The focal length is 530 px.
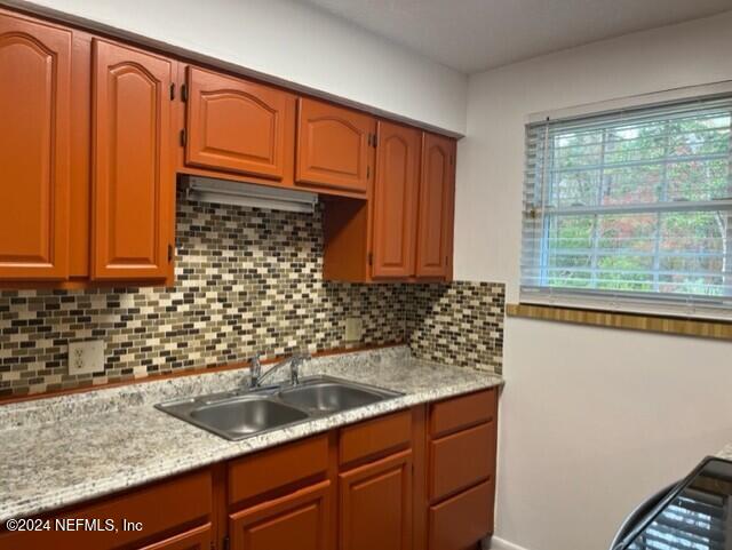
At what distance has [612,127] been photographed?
90.1 inches

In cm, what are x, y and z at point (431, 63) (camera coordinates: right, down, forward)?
(32, -102, 254)

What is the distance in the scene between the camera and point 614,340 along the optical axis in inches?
88.3

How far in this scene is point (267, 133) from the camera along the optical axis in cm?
195

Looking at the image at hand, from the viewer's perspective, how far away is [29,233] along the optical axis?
1435 mm

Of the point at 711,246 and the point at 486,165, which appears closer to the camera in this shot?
the point at 711,246

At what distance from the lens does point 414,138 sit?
100 inches

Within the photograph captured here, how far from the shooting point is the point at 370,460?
79.0 inches

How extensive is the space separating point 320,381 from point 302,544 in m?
0.81

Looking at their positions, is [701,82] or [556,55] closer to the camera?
[701,82]

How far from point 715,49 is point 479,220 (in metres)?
1.18

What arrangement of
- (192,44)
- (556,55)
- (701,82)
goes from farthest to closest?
(556,55)
(701,82)
(192,44)

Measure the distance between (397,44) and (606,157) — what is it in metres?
1.05

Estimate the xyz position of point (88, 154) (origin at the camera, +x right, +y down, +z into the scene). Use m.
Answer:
(-0.81, -0.35, 1.53)

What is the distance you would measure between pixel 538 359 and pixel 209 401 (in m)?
1.49

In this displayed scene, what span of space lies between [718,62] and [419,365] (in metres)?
1.87

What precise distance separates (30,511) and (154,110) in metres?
1.16

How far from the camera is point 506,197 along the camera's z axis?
2.61 meters

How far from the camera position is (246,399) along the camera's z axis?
83.3 inches

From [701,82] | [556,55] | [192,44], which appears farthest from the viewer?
[556,55]

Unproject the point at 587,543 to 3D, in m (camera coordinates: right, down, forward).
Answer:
(0.98, 1.19, 2.32)

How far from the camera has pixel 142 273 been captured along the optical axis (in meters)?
1.65

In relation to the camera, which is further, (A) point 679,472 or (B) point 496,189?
(B) point 496,189
